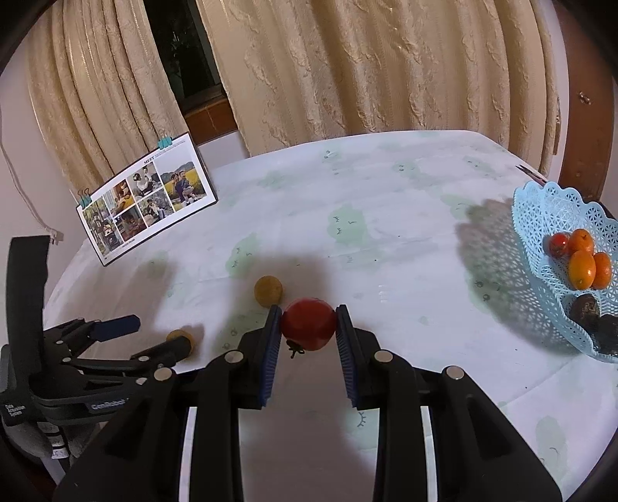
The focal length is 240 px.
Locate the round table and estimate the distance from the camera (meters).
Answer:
[386,200], 0.278 meters

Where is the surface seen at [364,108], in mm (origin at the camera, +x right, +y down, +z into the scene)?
(148, -369, 515)

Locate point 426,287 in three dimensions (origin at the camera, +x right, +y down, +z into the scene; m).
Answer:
(0.100, 0.029, 0.178)

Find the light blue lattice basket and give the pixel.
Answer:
(541, 200)

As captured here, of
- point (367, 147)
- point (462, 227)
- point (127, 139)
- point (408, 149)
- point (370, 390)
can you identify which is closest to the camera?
point (370, 390)

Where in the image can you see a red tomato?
(308, 324)

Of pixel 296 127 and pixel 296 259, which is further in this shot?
pixel 296 127

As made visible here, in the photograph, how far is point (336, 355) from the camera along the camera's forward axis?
0.159m

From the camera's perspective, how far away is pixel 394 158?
1.165ft

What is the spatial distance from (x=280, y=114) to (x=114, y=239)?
0.530 metres

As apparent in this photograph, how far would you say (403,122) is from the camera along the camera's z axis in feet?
1.890

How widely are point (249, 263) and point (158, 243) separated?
0.214 meters

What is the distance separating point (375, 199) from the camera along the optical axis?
285 millimetres

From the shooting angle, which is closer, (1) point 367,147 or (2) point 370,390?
(2) point 370,390

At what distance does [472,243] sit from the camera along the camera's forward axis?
0.197 m

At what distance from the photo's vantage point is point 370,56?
49.4 cm

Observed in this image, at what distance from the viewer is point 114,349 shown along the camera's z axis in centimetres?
20.1

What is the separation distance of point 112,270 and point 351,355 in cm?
46.1

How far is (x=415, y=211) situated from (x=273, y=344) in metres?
0.229

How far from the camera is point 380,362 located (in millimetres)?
72
